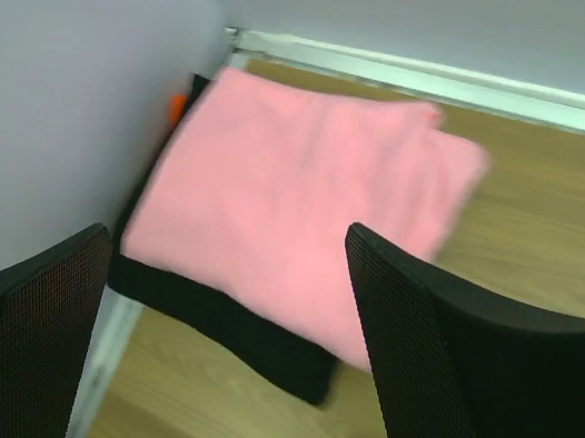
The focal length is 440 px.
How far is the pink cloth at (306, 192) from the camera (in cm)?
37.0
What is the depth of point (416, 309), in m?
0.09
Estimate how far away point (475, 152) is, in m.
0.32
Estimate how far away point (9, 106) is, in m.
0.29
